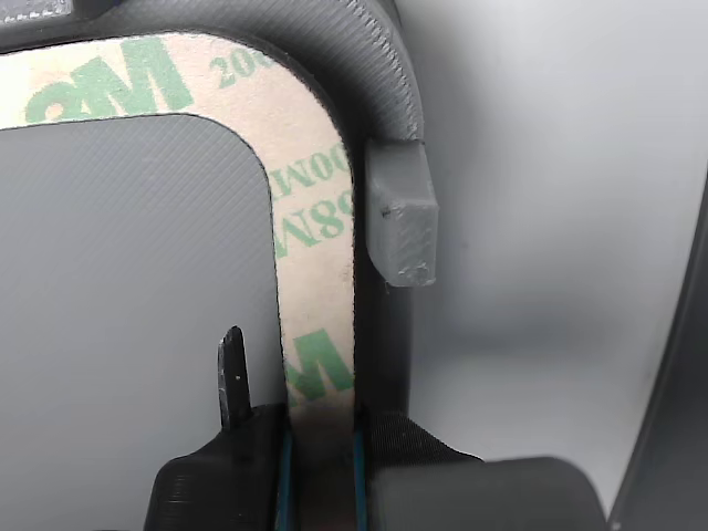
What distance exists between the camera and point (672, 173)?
171mm

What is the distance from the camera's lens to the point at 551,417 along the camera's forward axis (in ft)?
0.70

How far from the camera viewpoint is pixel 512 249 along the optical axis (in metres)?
0.18

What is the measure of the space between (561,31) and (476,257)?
5.9 cm

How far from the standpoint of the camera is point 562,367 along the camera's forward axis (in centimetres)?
20.2

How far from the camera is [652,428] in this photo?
216mm

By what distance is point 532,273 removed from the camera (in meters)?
0.18

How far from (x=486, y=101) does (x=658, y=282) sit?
7.0 cm

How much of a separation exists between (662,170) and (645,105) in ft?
0.06

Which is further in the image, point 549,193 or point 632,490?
point 632,490

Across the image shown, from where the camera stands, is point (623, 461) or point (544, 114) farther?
point (623, 461)

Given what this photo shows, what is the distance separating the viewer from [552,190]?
0.17 meters

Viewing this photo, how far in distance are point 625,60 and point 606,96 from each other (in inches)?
0.40

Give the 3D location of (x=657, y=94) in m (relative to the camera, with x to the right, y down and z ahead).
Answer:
(0.067, -0.044, 0.160)

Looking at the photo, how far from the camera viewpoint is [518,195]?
17.3 cm

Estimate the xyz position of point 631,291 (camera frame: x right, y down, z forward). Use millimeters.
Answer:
(69, 2, 189)

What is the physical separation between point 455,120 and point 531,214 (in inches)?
1.20

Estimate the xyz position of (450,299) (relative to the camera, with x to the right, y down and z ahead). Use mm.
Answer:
(21, 4, 188)

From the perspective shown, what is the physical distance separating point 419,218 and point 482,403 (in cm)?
12.1

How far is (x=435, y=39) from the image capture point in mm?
152
